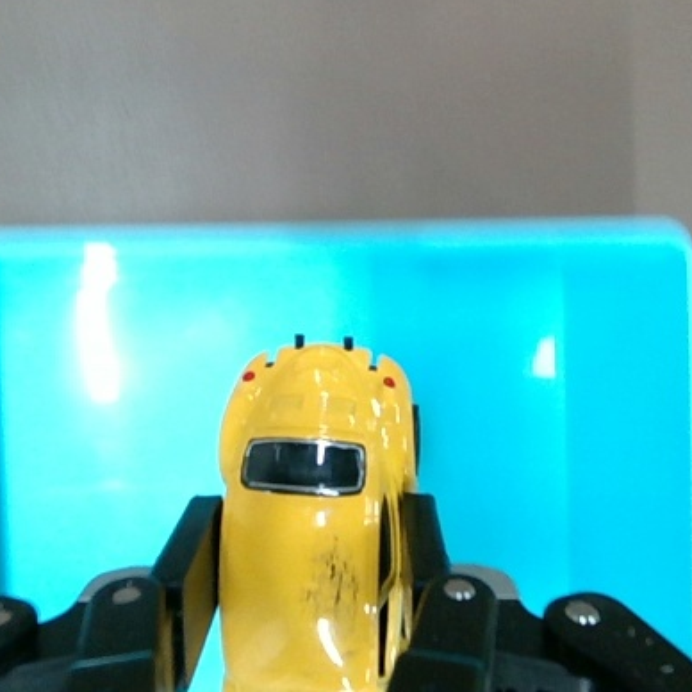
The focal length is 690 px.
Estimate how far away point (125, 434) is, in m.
0.337
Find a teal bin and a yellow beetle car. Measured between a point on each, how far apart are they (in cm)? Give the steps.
Teal bin: pixel (20, 387), depth ~ 33.0 cm
Yellow beetle car: pixel (318, 428), depth ~ 14.7 cm
Difference across the image ~ 15.4 cm
Depth difference = 33.0 - 14.7 = 18.3 cm
Total distance = sqrt(difference across the image**2 + depth difference**2) = sqrt(15.4**2 + 18.3**2) = 23.9 cm
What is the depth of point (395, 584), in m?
0.144
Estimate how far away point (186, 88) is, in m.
0.342
